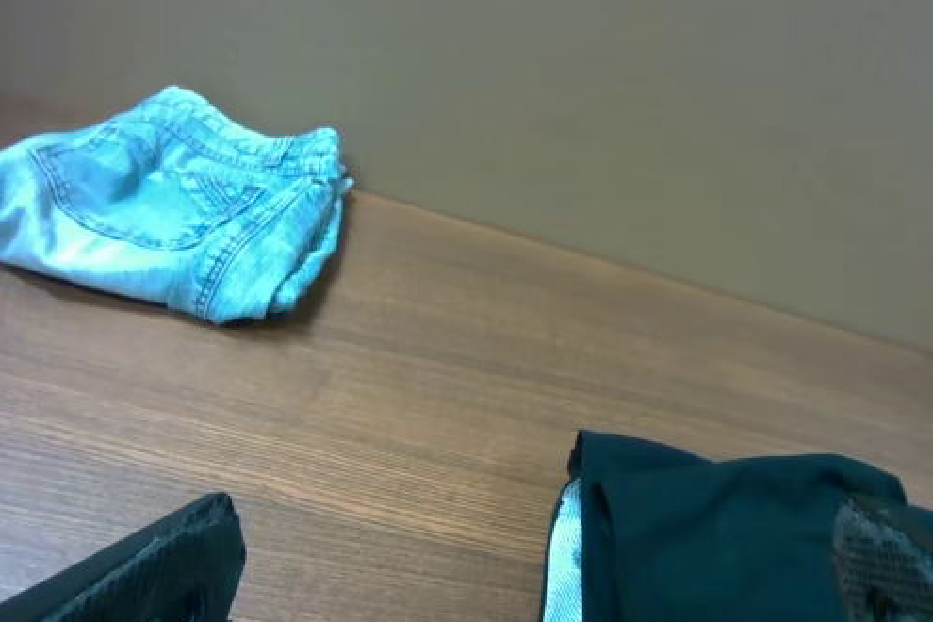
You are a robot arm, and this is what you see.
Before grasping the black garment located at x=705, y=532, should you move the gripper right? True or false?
true
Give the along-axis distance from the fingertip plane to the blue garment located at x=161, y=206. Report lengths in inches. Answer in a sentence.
Looking down the gripper's axis, the fingertips are behind the blue garment located at x=161, y=206 by 13.3 in.
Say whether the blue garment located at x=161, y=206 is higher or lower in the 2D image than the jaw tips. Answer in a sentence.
In the 2D image, the blue garment located at x=161, y=206 appears higher than the jaw tips.
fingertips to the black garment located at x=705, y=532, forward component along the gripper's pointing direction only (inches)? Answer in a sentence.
The approach-axis offset between the TCP and the black garment located at x=705, y=532 is 6.4 in.
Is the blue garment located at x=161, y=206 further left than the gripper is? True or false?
true
